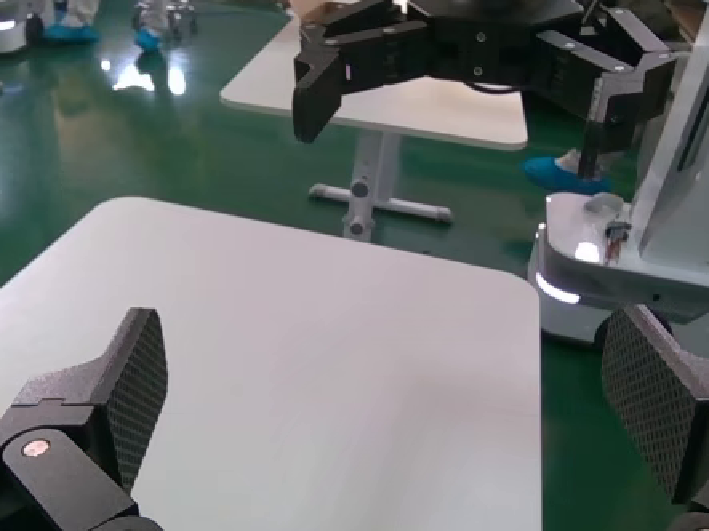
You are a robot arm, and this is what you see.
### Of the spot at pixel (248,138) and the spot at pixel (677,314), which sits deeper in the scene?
The spot at pixel (248,138).

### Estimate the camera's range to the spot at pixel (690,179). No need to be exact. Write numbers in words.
One hundred seventy-seven centimetres.

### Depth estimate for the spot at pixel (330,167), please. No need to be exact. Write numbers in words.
Two hundred ninety-three centimetres.

